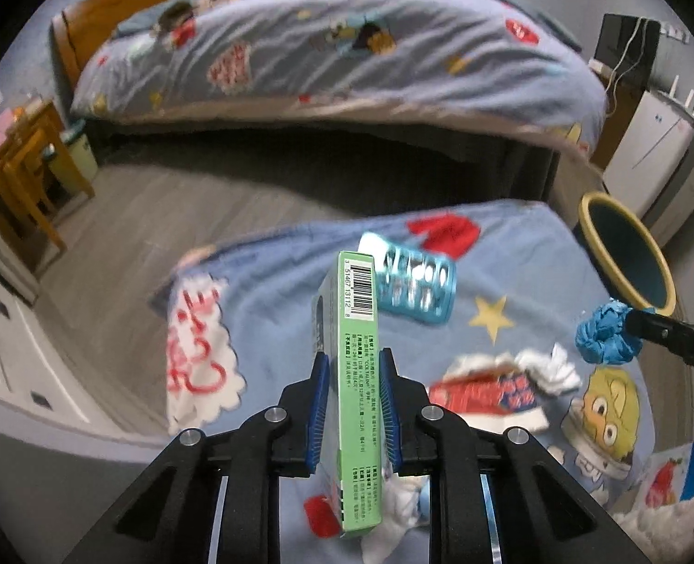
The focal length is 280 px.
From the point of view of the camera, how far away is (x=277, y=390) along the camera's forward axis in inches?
8.30

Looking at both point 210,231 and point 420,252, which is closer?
point 420,252

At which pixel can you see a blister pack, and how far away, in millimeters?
(419, 282), 256 millimeters

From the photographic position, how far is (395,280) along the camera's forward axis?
25.6 centimetres

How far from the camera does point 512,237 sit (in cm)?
30.6

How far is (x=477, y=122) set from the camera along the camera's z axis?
1.282ft

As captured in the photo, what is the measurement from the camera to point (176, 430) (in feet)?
0.588

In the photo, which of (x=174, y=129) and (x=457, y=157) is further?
(x=174, y=129)

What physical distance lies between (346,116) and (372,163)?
10.13 inches

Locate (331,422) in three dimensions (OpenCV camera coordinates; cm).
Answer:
(-0.7, 5.8, 10.8)

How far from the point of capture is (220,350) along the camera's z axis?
221 millimetres

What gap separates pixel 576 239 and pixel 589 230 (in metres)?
0.031

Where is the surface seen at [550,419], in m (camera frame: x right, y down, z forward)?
(0.191, 0.129, 0.193)

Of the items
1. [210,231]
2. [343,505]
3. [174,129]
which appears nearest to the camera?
[343,505]

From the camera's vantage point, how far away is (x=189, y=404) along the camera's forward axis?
19.2cm

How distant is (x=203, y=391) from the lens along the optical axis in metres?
0.200

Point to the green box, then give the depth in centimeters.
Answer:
[358,354], 11.2 centimeters

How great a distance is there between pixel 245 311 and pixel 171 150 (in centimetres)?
99.8

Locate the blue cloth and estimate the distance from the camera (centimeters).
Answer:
(286, 282), 25.8 centimeters

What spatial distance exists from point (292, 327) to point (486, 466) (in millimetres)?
202
